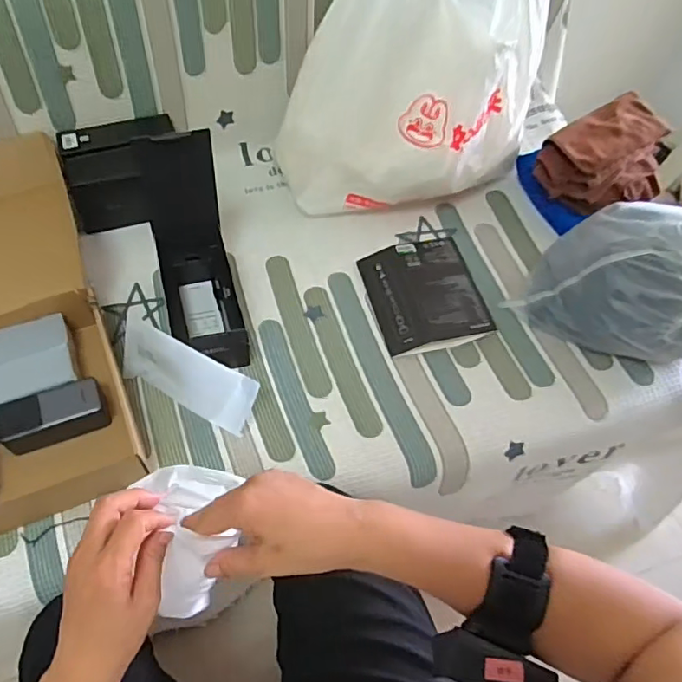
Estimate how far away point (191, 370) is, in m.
0.715
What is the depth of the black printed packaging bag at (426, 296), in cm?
82.9
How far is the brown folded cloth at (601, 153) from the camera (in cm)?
85.8
